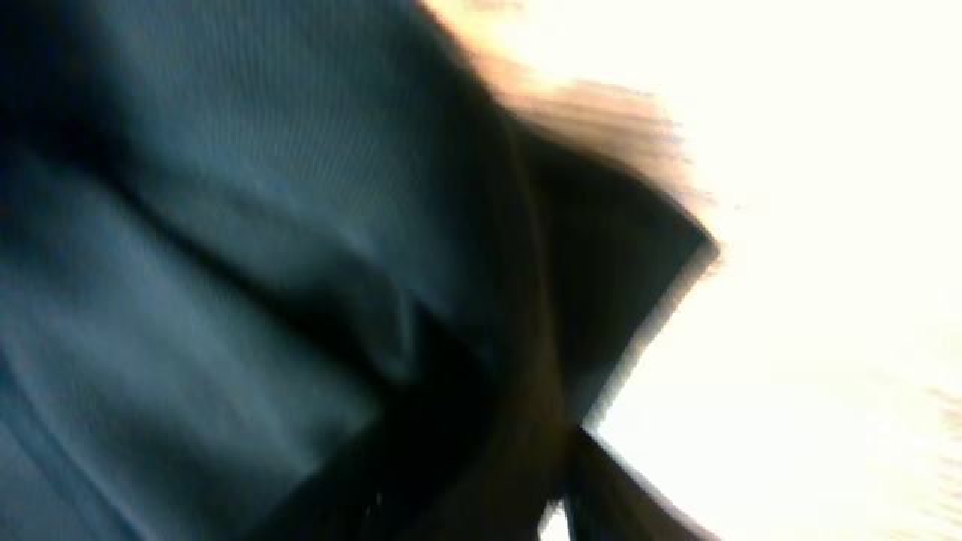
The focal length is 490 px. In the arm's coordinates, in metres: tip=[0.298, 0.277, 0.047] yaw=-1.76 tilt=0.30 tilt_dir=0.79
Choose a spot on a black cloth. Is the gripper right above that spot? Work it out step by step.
Black cloth: pixel (335, 280)
Going straight down, the gripper lands at: (523, 340)
Error right in the picture ~ -0.063 m
Error up in the picture ~ 0.013 m
Picture right, in the arm's axes = (cos(yaw), sin(yaw)) = (cos(-1.76), sin(-1.76)) = (-0.188, -0.982)
Picture up, in the arm's axes = (-sin(yaw), cos(yaw)) = (0.982, -0.188)
Move = error right * picture right + error up * picture up = -0.063 * (-0.188, -0.982) + 0.013 * (0.982, -0.188) = (0.025, 0.059) m
Target = tip + move = (0.298, 0.277) + (0.025, 0.059) = (0.323, 0.336) m
Distance to move = sqrt(0.025**2 + 0.059**2) = 0.064 m
Lined up (within 0.02 m)? 0.064 >= 0.02, so no
